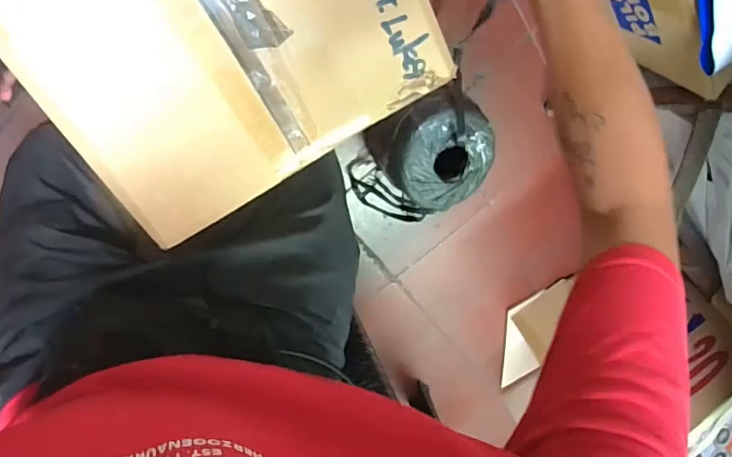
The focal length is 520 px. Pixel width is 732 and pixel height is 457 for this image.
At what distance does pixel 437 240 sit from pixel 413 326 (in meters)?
0.20

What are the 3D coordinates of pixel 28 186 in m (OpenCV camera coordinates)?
(-0.341, -0.041, 0.451)

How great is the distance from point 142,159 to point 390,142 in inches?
13.70

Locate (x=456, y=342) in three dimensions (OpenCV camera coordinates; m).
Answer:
(0.199, 0.235, 1.078)

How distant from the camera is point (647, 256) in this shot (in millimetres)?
269

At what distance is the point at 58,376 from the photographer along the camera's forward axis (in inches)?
14.51

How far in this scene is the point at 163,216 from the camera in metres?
0.40

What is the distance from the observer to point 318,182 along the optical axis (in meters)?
0.55

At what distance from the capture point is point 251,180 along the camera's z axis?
41.3cm

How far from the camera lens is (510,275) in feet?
3.33

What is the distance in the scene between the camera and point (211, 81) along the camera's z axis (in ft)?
1.18

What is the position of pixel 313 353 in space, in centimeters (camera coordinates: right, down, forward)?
(-4.8, 12.3, 50.6)

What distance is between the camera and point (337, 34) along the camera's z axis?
372 millimetres

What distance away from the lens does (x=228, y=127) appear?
380mm

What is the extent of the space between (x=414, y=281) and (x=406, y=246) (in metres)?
0.09
